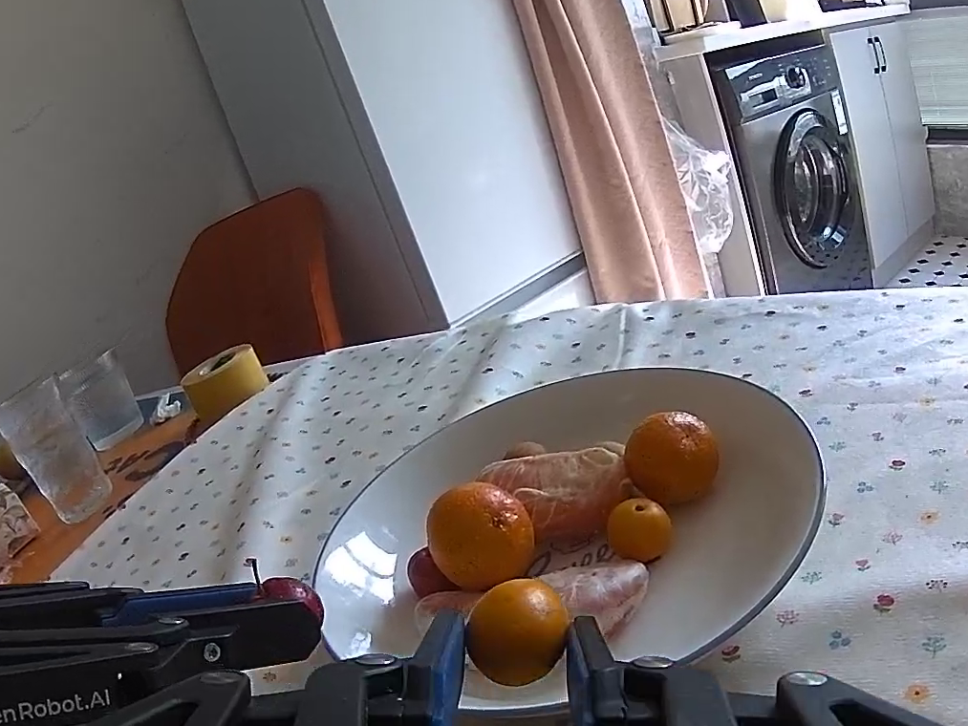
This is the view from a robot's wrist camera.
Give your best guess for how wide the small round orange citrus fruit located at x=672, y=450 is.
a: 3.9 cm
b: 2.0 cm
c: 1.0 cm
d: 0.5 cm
a
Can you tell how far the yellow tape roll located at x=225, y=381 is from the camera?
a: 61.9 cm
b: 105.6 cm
a
